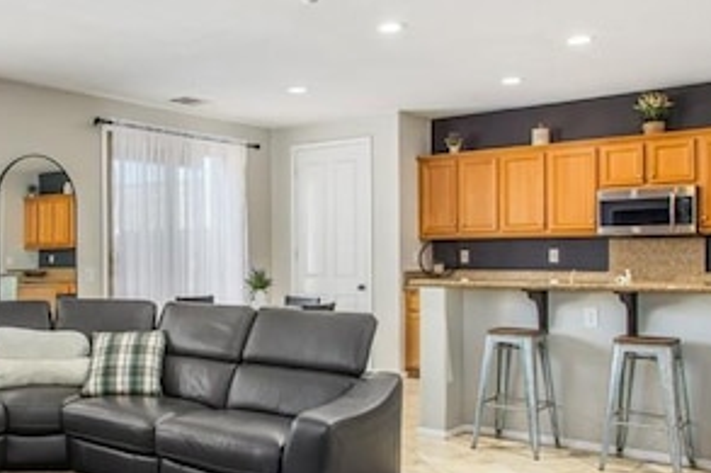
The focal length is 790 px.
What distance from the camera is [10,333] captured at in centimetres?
475

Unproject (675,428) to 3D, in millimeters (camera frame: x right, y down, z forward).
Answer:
(1695, 1055, 4704)

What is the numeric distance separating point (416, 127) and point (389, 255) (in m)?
1.35

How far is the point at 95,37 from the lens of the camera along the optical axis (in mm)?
4920

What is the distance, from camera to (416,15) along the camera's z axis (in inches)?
191

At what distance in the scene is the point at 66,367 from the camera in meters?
4.71

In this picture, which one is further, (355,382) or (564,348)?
(564,348)

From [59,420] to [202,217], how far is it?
11.8 ft

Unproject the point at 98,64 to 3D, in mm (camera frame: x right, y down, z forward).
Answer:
(-1893, -1270, 5617)

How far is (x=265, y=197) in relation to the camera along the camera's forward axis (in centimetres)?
867

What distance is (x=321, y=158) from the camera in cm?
845

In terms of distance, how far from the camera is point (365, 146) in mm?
8192

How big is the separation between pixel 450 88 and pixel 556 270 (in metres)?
2.11

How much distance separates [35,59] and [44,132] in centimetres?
94

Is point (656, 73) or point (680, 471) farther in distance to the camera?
point (656, 73)

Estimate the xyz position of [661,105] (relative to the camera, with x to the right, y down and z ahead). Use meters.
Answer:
(2.43, -1.07, 7.18)

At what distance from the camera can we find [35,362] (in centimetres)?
466

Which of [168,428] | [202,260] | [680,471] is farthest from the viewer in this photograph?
[202,260]

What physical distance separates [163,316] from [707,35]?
12.8 ft

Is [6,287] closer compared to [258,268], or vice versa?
[6,287]

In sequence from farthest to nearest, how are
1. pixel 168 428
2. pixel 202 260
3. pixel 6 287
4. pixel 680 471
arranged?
pixel 202 260 > pixel 6 287 > pixel 680 471 > pixel 168 428

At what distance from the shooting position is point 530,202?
780cm

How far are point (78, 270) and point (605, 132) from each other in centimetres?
480
